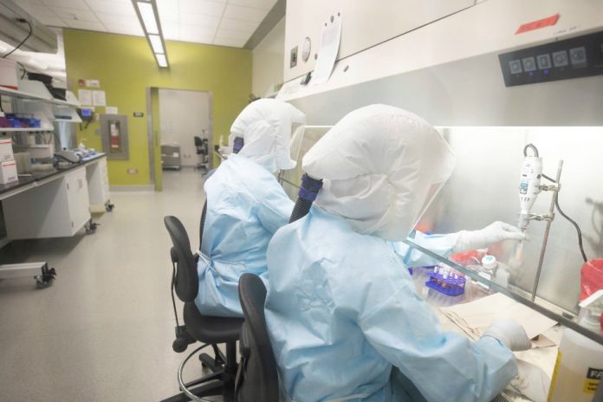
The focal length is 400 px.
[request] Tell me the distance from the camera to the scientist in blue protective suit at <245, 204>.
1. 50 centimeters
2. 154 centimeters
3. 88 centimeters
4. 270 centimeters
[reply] 2
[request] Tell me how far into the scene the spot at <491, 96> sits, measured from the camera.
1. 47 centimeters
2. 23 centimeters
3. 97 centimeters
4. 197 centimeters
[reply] 3
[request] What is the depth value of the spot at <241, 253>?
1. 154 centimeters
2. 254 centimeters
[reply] 1
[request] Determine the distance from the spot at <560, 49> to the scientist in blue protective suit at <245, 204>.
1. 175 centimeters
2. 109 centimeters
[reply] 2
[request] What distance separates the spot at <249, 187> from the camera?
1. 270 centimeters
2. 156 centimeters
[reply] 2
